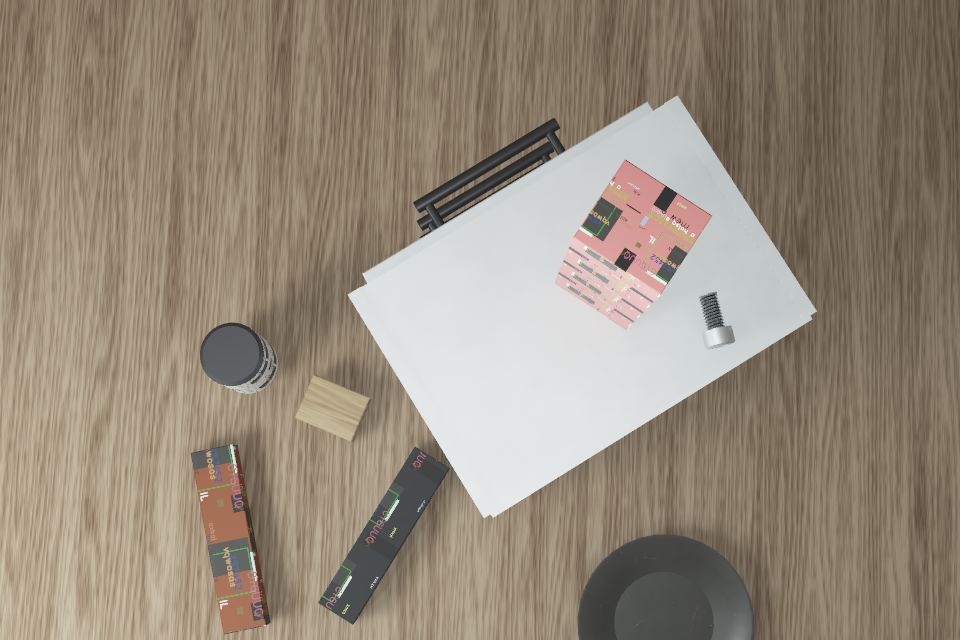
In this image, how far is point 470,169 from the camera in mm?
1239

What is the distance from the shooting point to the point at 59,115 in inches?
64.71

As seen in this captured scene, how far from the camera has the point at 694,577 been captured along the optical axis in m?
1.583

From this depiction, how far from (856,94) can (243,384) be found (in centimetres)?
76.4

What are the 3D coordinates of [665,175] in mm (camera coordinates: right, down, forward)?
(153, -119, 1195)

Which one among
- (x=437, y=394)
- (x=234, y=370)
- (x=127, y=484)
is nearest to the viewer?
(x=437, y=394)

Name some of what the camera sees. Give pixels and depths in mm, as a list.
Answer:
- block [333,408]: 1573 mm
- can [238,358]: 1490 mm

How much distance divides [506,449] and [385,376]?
464mm

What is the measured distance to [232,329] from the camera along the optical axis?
1494 millimetres

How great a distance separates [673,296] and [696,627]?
536mm

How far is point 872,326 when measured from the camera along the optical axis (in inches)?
63.88

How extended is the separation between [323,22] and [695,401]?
60.3 cm

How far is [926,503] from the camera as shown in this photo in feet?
5.249

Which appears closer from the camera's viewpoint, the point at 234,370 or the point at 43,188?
the point at 234,370

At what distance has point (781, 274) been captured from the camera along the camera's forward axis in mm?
1185

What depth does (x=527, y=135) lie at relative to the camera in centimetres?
124.3

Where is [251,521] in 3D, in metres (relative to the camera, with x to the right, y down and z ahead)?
(-0.250, 0.221, 1.589)

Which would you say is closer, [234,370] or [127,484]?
[234,370]
